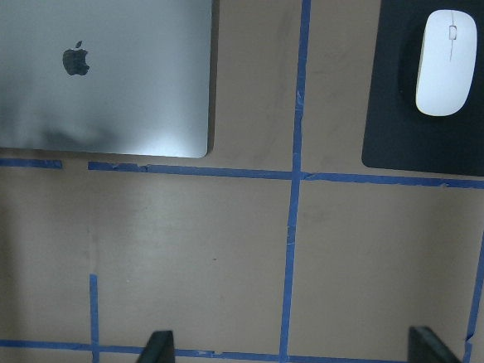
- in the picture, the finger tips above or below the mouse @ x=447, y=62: below
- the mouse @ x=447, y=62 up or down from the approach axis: up
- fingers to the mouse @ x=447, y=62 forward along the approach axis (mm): 276
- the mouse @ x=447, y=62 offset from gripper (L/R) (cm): right 19
